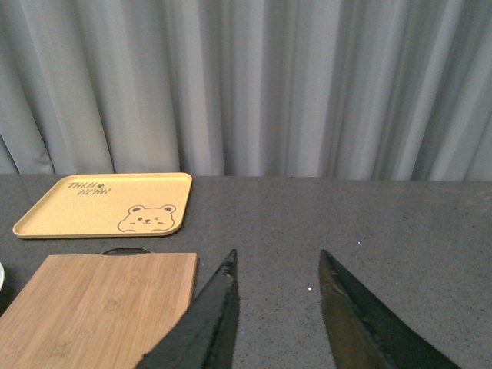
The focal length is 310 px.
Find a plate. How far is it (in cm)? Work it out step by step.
Pixel: (135, 204)
Endpoints: (32, 207), (186, 203)
Size in the image = sqrt((186 - 32)^2 + (207 - 203)^2) = 154 px
Physical size ≈ 31.3 cm
Depth = focal length * physical size / size in the image = 310 * 31.3 / 154 = 63.0 cm
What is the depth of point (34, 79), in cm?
65.3
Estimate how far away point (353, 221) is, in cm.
59.3
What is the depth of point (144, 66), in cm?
62.8
